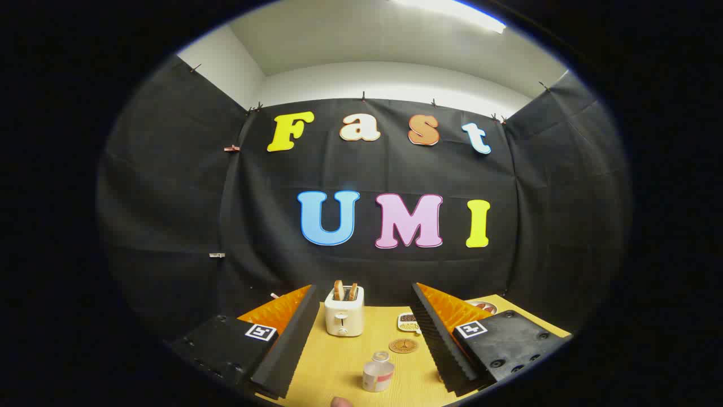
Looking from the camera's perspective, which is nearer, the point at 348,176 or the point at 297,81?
the point at 348,176

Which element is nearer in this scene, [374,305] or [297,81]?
[374,305]

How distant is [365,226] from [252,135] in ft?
3.18

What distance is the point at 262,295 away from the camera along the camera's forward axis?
0.79 meters

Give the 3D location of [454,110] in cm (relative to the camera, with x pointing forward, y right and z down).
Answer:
(104.4, 64.1, -83.8)

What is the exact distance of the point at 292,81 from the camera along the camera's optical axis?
1.12 meters

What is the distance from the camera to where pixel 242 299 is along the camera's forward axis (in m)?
0.76

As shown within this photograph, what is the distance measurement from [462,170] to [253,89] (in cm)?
187.0

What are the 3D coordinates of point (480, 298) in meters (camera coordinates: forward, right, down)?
(0.808, 0.663, 0.581)

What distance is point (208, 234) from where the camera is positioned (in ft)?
2.32

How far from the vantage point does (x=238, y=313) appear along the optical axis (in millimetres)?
733

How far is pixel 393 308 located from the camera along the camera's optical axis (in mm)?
712

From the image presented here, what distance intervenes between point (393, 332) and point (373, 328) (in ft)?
0.26

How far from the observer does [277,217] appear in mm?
853

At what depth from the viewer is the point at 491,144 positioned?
3.312 ft

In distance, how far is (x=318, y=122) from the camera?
0.96 meters

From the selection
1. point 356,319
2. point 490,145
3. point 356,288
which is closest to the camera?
point 356,319

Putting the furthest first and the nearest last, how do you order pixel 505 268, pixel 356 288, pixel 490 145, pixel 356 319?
pixel 490 145
pixel 505 268
pixel 356 288
pixel 356 319

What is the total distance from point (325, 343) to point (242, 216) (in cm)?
82.0

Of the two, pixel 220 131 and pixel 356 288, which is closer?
pixel 356 288

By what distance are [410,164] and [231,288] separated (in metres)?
1.30

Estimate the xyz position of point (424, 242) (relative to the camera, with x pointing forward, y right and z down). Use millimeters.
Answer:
(867, 286, 179)

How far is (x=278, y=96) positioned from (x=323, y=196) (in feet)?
3.69
